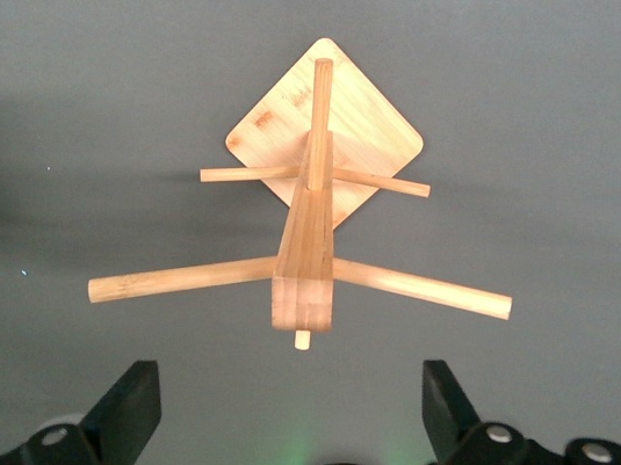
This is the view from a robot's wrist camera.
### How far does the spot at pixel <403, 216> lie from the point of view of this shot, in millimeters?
526 mm

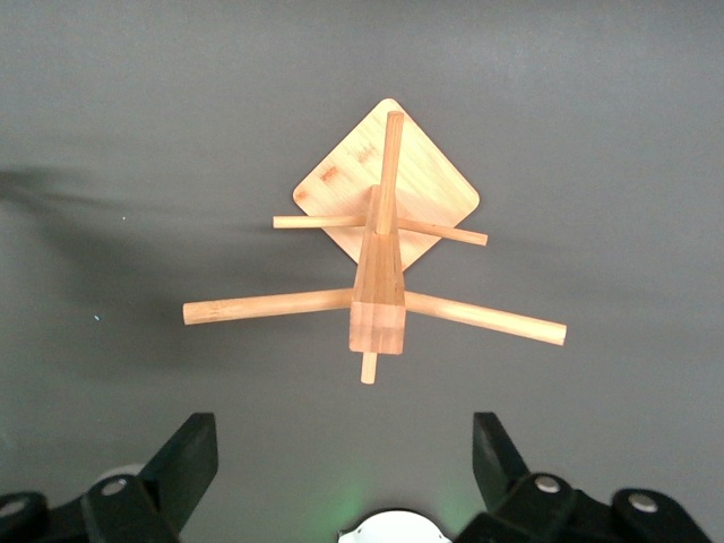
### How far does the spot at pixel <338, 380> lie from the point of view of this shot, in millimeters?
599 mm

